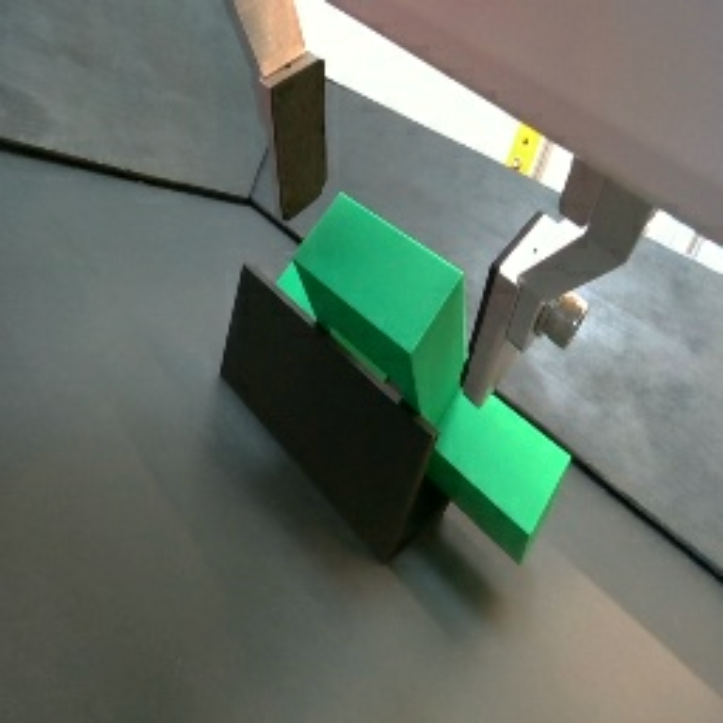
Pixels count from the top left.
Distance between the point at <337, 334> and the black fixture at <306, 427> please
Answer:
About 1.4 inches.
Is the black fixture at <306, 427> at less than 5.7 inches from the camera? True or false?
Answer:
False.
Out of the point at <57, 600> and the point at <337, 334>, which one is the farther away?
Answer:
The point at <337, 334>.
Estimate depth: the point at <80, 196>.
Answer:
About 13.9 inches.
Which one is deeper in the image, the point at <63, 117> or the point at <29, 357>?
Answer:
The point at <63, 117>.
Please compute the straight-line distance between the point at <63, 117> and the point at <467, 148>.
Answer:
About 16.2 inches.
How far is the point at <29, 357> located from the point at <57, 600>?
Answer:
About 4.0 inches.
